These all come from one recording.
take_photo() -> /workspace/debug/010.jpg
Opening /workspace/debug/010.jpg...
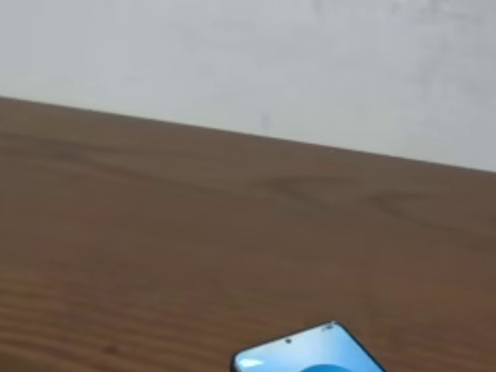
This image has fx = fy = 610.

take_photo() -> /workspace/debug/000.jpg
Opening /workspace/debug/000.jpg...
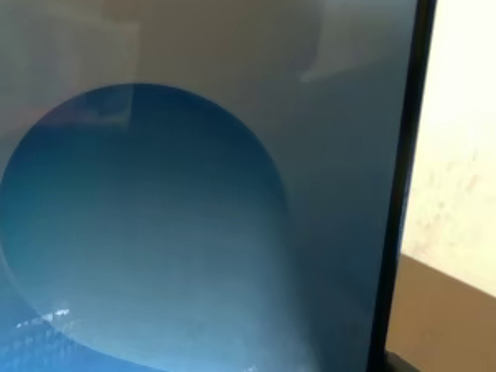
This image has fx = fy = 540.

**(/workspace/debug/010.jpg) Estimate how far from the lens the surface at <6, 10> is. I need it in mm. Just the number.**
607

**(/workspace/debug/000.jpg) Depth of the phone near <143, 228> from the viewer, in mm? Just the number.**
75

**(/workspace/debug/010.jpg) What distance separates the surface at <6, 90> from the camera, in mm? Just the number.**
643

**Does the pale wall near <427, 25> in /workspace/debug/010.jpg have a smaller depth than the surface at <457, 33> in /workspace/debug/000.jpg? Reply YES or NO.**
NO

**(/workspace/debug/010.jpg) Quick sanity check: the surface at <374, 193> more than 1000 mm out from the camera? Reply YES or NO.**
NO

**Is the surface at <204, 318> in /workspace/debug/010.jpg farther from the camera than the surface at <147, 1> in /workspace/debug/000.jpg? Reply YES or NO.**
YES

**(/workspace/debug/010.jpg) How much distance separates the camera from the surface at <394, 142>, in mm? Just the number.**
609

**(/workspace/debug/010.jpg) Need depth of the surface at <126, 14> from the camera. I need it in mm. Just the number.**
592

